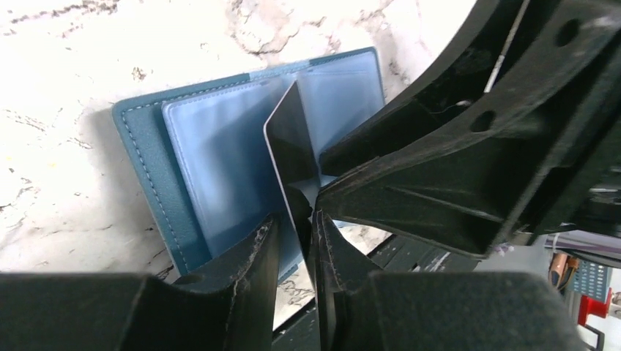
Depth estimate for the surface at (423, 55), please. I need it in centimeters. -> 24.5cm
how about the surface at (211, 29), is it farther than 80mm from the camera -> yes
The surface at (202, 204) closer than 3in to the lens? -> no
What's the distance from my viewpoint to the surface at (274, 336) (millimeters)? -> 184mm
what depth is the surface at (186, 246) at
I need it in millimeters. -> 125mm
